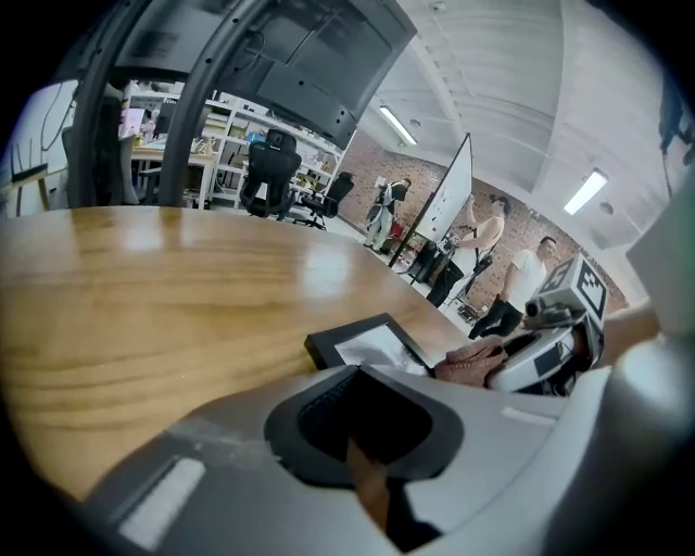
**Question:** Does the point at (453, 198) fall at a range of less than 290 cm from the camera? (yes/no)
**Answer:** yes

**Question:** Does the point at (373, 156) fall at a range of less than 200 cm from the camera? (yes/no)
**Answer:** no

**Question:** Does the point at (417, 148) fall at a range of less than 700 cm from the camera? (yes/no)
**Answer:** yes

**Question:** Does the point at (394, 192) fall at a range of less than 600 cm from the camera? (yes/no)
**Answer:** yes

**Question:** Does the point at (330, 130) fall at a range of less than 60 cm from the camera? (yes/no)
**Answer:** yes

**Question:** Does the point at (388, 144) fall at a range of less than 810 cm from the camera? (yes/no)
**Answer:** yes

